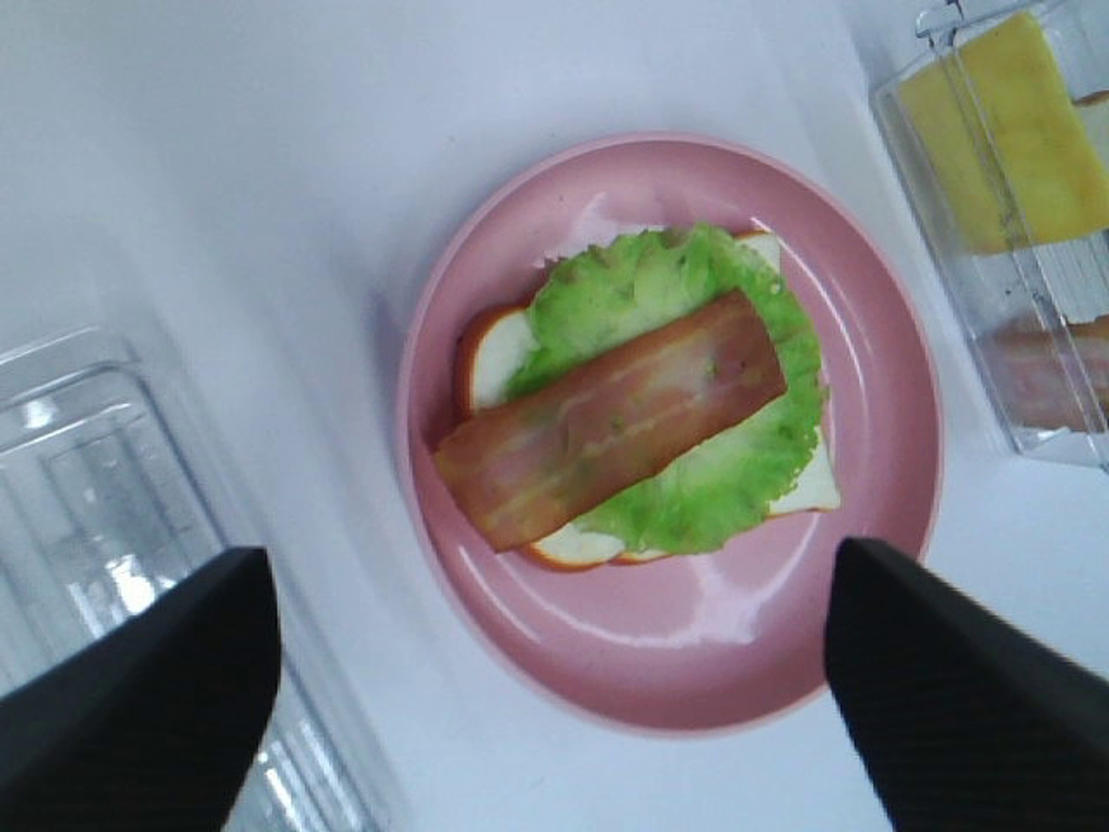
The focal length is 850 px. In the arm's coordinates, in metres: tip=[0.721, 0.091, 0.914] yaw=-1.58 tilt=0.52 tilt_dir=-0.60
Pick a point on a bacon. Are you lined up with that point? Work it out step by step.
Bacon: pixel (548, 455)
Going straight down, the gripper lands at: (377, 500)
Offset right in the picture: about 0.049 m
Offset up in the picture: about 0.016 m
Picture right, in the arm's axes = (cos(yaw), sin(yaw)) = (cos(-1.58), sin(-1.58)) = (-0.009, -1.000)
Picture up, in the arm's axes = (-sin(yaw), cos(yaw)) = (1.000, -0.009)
Move = offset right * picture right + offset up * picture up = 0.049 * (-0.009, -1.000) + 0.016 * (1.000, -0.009) = (0.016, -0.049) m
Target = tip + move = (0.721, 0.091) + (0.016, -0.049) = (0.737, 0.042) m
Length of the move = sqrt(0.016^2 + (-0.049)^2) = 0.052 m
Lined up (within 0.02 m)? 0.052 >= 0.02, so no
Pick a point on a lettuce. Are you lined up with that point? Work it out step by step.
Lettuce: pixel (614, 293)
Going straight down, the gripper lands at: (377, 500)
Offset right in the picture: about 0.074 m
Offset up in the picture: about 0.072 m
Picture right, in the arm's axes = (cos(yaw), sin(yaw)) = (cos(-1.58), sin(-1.58)) = (-0.009, -1.000)
Picture up, in the arm's axes = (-sin(yaw), cos(yaw)) = (1.000, -0.009)
Move = offset right * picture right + offset up * picture up = 0.074 * (-0.009, -1.000) + 0.072 * (1.000, -0.009) = (0.071, -0.075) m
Target = tip + move = (0.721, 0.091) + (0.071, -0.075) = (0.792, 0.016) m
Length of the move = sqrt(0.071^2 + (-0.075)^2) = 0.103 m
Lined up (within 0.02 m)? 0.103 >= 0.02, so no
